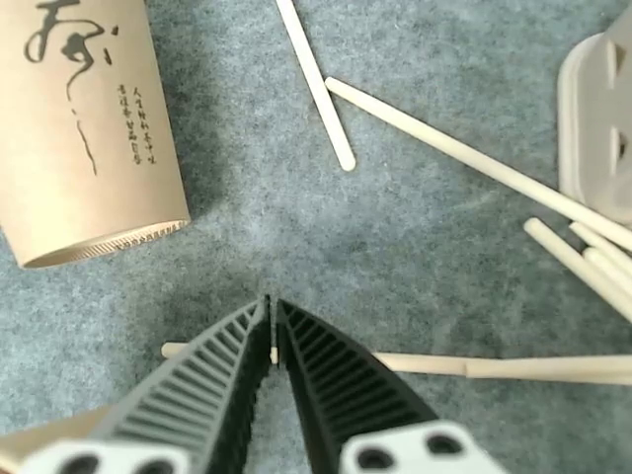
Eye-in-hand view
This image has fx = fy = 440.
In this image, the depth of the printed cup seen at 93,128 is roughly eleven centimetres.
Relative to the camera, point 526,202 sits at a depth of fourteen centimetres.
A string stretched from the chopstick seen at 494,367 to point 198,37 would measure fifteen centimetres.
